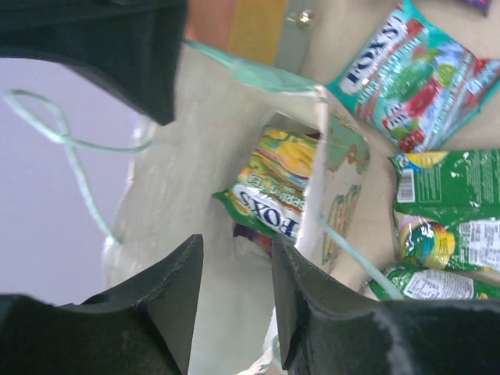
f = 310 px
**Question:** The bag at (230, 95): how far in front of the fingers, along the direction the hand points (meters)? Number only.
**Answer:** 0.197

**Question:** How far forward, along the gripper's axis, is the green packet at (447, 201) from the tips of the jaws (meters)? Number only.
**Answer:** 0.121

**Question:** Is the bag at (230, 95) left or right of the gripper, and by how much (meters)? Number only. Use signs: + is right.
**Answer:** -0.015

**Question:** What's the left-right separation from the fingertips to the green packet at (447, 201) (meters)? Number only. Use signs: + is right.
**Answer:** 0.212

